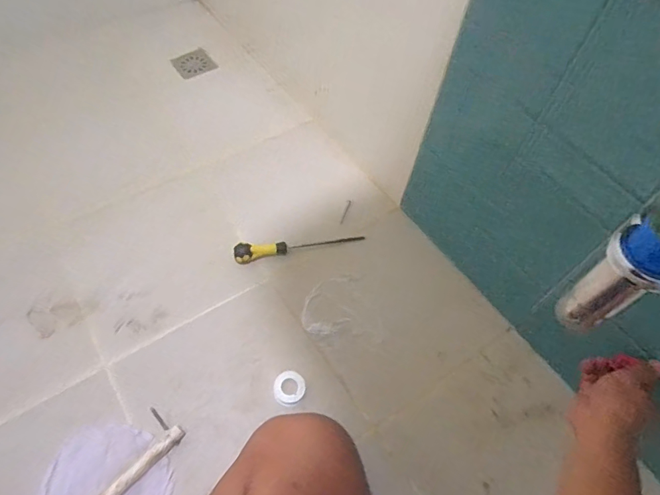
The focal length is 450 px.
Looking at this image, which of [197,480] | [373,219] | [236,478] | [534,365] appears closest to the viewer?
[236,478]

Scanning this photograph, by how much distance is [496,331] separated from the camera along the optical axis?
80.3 centimetres

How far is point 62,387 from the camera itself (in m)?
0.698

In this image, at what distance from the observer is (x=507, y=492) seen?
25.68 inches

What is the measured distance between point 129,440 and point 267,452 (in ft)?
0.876

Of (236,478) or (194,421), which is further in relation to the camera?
(194,421)

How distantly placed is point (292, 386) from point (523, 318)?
1.355 feet

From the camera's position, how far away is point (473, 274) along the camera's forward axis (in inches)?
33.53

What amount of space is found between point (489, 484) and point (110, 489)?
528 mm

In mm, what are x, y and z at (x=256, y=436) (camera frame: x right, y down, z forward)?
(-91, 233, 551)

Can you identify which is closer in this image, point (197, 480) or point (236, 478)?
point (236, 478)

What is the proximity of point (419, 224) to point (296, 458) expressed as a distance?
0.533 metres

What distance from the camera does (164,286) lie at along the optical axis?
2.611 ft

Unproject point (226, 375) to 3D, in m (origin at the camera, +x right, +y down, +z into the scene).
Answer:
(-0.164, 0.202, 0.703)

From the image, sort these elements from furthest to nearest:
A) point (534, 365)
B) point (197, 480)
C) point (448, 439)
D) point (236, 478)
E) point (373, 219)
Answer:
point (373, 219)
point (534, 365)
point (448, 439)
point (197, 480)
point (236, 478)

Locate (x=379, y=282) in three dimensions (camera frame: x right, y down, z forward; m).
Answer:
(0.089, 0.064, 0.846)

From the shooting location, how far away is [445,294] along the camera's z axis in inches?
33.09

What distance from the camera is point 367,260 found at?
34.35 inches

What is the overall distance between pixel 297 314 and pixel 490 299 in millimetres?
351

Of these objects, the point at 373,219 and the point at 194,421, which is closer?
the point at 194,421

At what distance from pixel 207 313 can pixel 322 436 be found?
13.53 inches

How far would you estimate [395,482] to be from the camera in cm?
65.0

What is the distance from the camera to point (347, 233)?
2.937 feet
